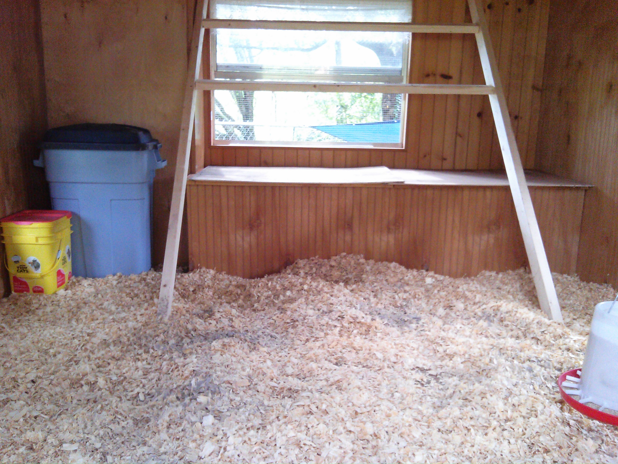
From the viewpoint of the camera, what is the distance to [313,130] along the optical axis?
335 centimetres

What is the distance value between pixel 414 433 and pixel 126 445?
0.84 m

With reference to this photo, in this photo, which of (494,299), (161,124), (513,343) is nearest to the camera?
(513,343)

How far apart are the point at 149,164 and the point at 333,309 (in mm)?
1320

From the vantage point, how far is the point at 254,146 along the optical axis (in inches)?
129

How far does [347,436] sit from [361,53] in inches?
98.3

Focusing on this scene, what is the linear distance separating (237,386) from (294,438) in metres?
0.32

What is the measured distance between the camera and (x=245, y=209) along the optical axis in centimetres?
275

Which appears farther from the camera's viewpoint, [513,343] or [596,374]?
[513,343]

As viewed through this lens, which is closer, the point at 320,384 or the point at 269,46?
the point at 320,384

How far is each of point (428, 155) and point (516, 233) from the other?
84cm

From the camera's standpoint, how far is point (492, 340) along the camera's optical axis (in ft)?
6.81

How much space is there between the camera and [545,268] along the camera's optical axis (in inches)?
91.2

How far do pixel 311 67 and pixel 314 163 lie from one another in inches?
24.2

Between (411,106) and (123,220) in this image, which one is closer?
(123,220)

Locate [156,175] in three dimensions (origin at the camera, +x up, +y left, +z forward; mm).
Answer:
(348, 936, 3066)

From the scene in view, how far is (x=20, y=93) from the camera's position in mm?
2660

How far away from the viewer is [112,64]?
293cm

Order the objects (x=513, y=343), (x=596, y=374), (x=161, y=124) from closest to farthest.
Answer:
(x=596, y=374)
(x=513, y=343)
(x=161, y=124)

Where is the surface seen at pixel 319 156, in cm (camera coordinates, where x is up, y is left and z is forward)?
(50, -7, 332)

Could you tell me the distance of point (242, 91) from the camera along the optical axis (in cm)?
328

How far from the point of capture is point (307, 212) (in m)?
2.77

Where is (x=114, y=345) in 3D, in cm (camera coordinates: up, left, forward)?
(-46, 78, 203)
